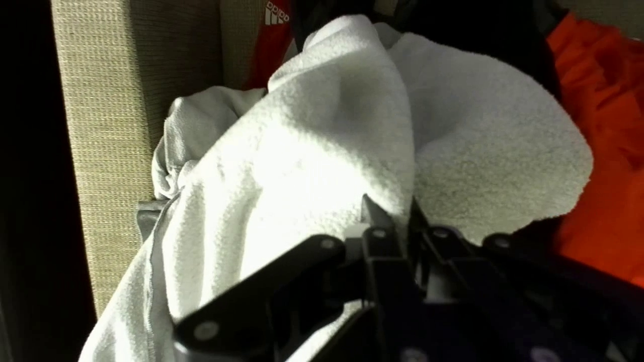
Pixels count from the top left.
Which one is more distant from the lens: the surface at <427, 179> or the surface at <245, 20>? surface at <245, 20>
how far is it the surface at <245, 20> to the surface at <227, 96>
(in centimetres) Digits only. 18
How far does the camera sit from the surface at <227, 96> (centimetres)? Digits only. 51
